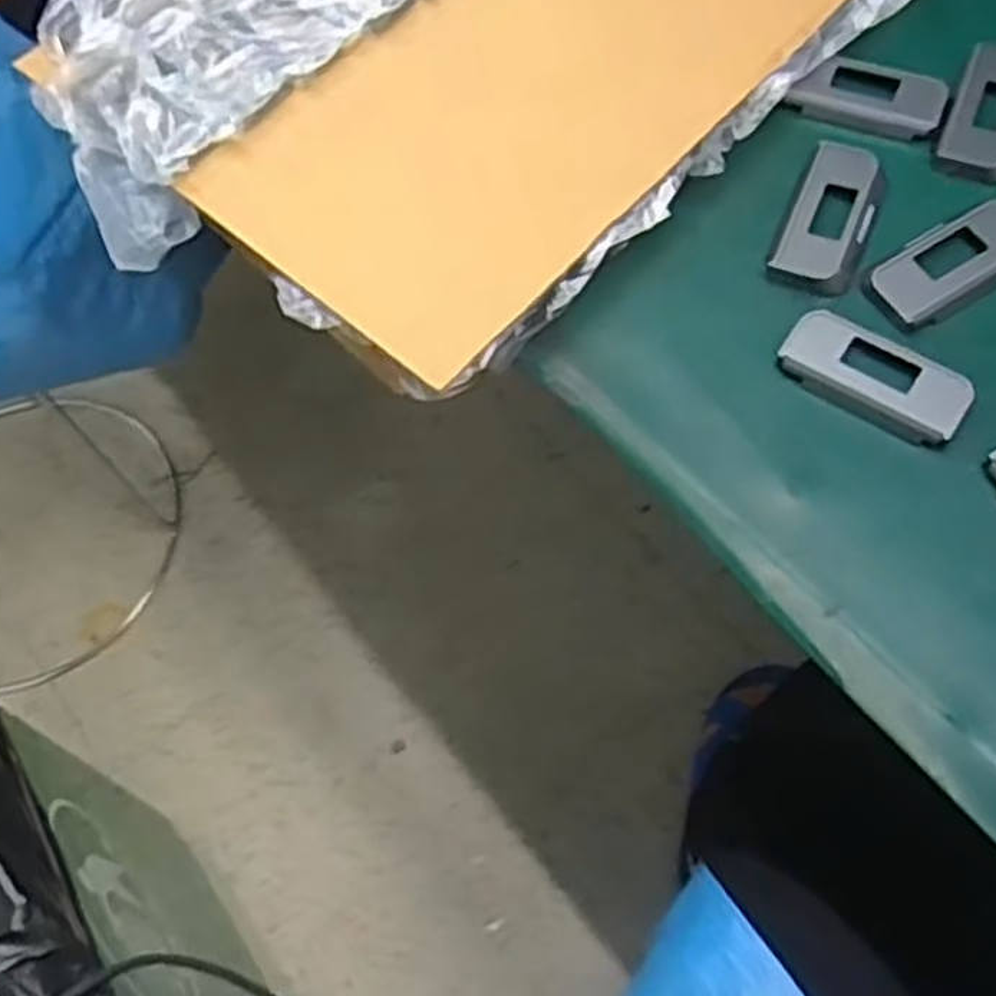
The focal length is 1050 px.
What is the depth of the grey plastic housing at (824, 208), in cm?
46.3
